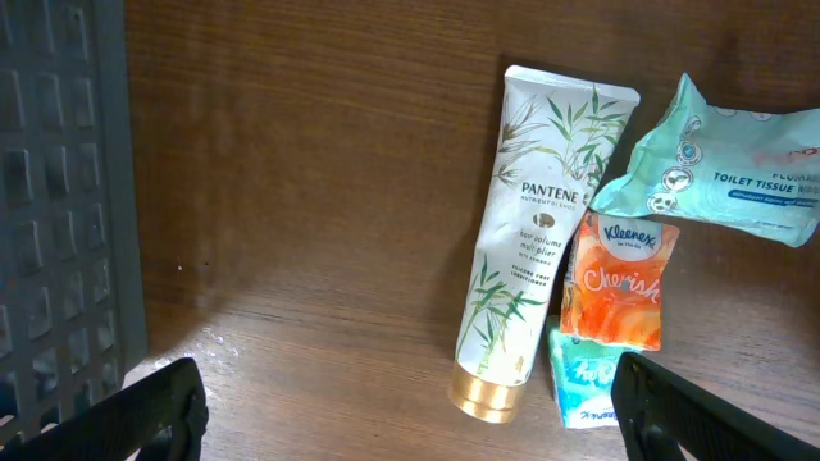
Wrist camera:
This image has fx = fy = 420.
A point further along the ray from the Pantene tube at (565, 115) past the green packet at (724, 164) lies on which side of the green packet at (724, 164), right or left? Answer: right
If someone meant to list the Pantene tube at (565, 115) and the green packet at (724, 164) from left to right but mistakenly went right to left, which would they name first, the green packet at (724, 164) or the Pantene tube at (565, 115)? Answer: the green packet
Suppose a camera move to centre the orange tissue pack at (622, 245) is too large. Which side of centre will the orange tissue pack at (622, 245) end up on, right or left? Answer: left
